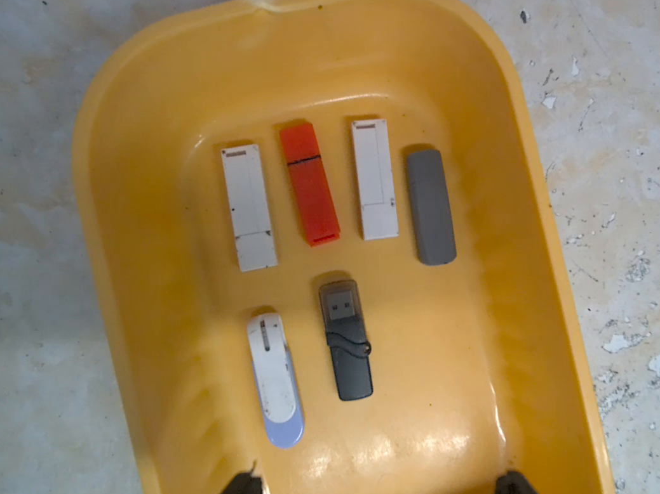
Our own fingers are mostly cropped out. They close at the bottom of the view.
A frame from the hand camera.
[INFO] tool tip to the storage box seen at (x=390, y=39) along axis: 14 centimeters.
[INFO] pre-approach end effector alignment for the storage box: Right: 0 centimeters, up: 8 centimeters.
